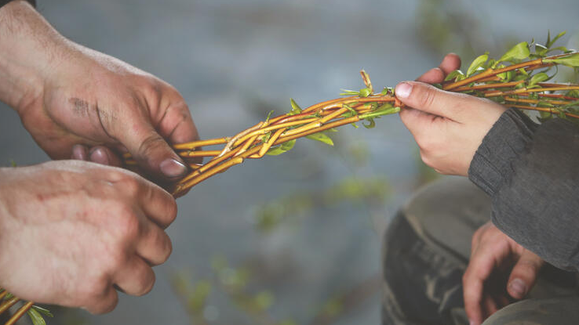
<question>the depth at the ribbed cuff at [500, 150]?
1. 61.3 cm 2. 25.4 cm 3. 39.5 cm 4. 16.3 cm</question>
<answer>3. 39.5 cm</answer>
